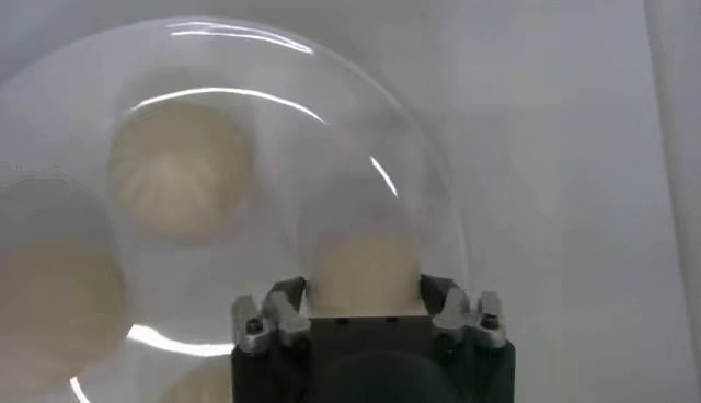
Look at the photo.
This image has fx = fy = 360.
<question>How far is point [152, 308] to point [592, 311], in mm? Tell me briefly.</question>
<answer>The distance from point [152, 308] to point [592, 311] is 327 millimeters.</answer>
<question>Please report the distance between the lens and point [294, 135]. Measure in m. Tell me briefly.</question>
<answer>Point [294, 135] has a depth from the camera of 0.253 meters.</answer>
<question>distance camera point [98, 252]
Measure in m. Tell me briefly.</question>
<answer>Along the camera's viewing axis, point [98, 252] is 0.224 meters out.</answer>
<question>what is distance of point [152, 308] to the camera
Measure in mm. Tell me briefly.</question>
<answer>The z-distance from the camera to point [152, 308] is 231 millimeters.</answer>
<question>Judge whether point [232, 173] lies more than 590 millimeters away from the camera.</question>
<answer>No</answer>
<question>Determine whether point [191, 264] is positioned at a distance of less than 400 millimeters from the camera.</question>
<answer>Yes</answer>
